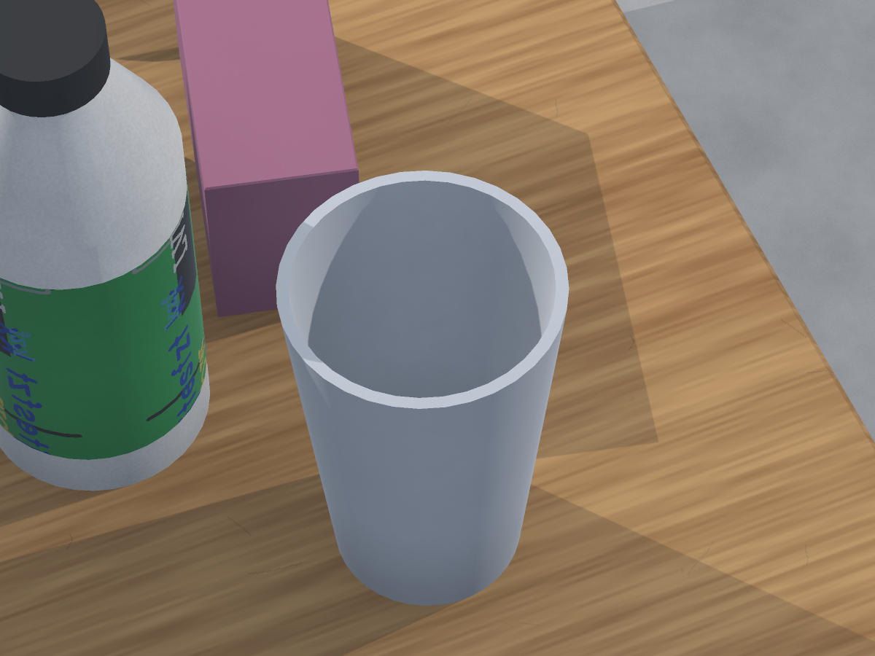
Measured from the camera, the block seen at <262, 133> is 91 cm away.
The z-distance from the camera to the spot at <31, 217> is 82 cm.
Measured from the camera, the cup seen at <423, 329> is 88 cm away.
Looking through the camera, the spot at <66, 311> is about 85 cm away.
The spot at <359, 318> is at a depth of 87 cm.
